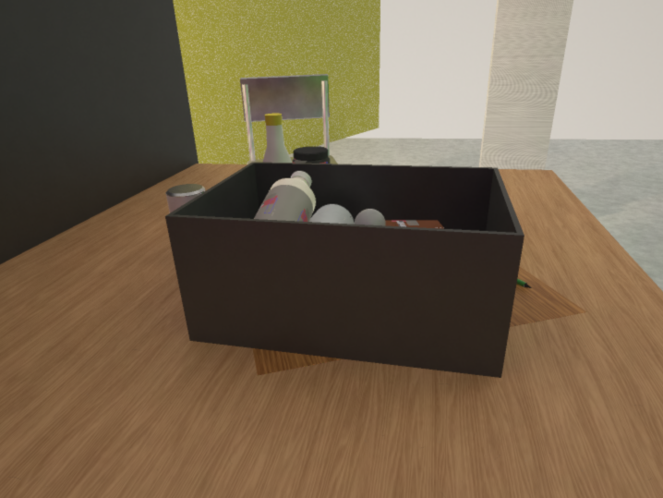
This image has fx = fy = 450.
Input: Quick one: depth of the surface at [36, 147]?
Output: ~0.879 meters.
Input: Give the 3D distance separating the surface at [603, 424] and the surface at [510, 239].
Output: ~0.200 meters.
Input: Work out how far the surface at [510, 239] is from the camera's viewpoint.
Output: ~0.432 meters.
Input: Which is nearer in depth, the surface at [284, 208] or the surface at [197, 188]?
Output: The surface at [284, 208].
